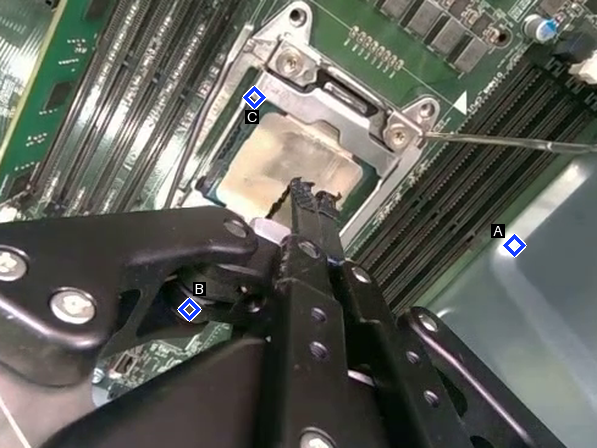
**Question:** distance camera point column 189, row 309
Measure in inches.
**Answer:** 4.1 in

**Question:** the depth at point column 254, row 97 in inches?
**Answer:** 6.4 in

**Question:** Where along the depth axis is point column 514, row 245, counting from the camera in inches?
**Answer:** 8.0 in

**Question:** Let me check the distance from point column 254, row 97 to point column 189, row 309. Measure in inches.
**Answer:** 3.3 in

